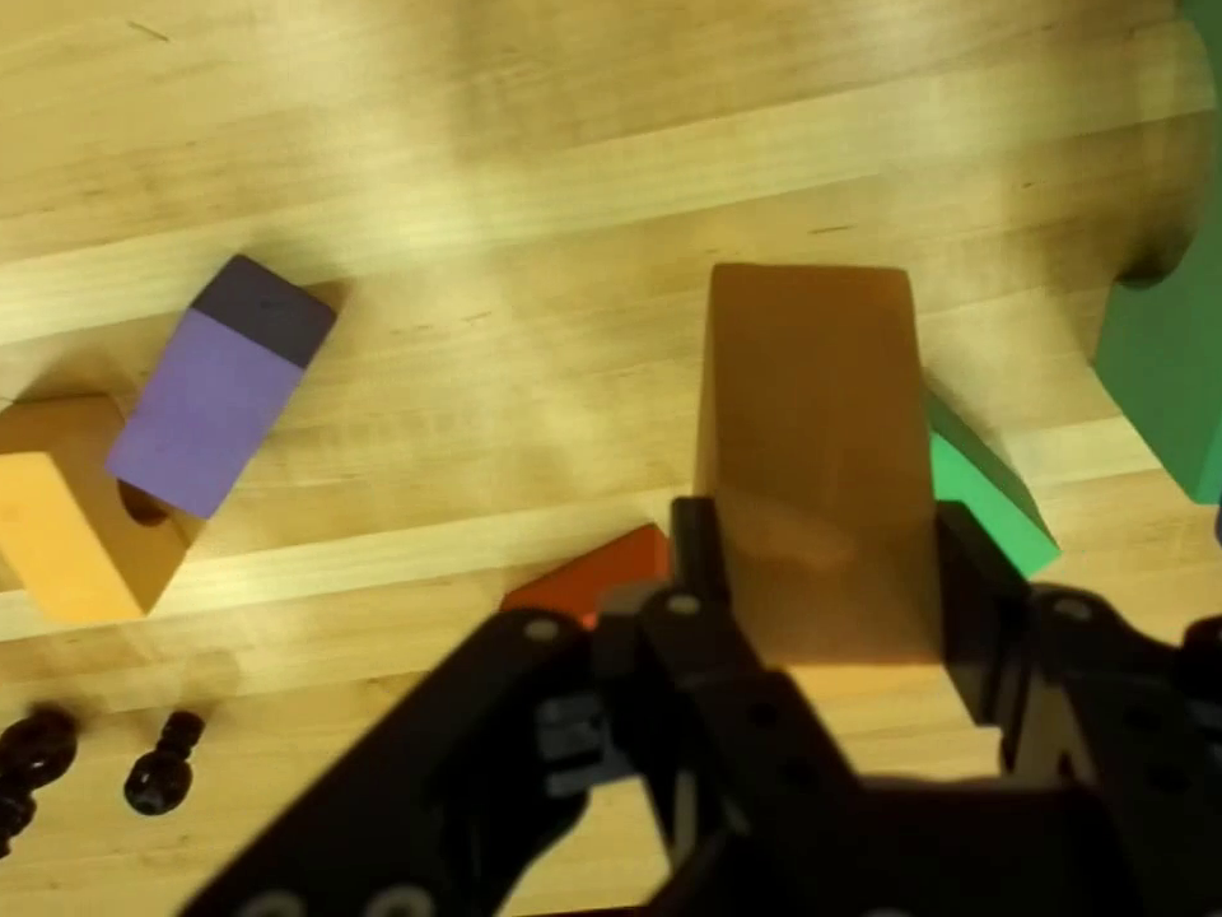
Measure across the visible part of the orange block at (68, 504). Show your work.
Real size ≈ 8.4 cm
Edges: (16, 405), (128, 618)
Size in pixels = √((128 − 16)² + (618 − 405)²) = 241 px
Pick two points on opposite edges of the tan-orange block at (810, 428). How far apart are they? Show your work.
Real size ≈ 7.1 cm
Edges: (800, 268), (826, 663)
Size in pixels = √((826 − 800)² + (663 − 268)²) = 396 px
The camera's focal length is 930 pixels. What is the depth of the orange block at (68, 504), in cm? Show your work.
Distance = focal length × real size ÷ size in pixels = 930 × 8.4 ÷ 241 = 32.4 cm
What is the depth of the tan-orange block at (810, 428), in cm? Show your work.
Distance = focal length × real size ÷ size in pixels = 930 × 7.1 ÷ 396 = 16.7 cm
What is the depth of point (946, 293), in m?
0.307
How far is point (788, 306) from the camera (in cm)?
16.8
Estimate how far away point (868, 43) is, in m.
0.265
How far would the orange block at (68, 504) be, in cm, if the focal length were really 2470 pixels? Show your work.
Distance = focal length × real size ÷ size in pixels = 2470 × 8.4 ÷ 241 = 86.1 cm
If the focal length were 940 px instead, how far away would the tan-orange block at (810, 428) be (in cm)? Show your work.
Distance = focal length × real size ÷ size in pixels = 940 × 7.1 ÷ 396 = 16.9 cm
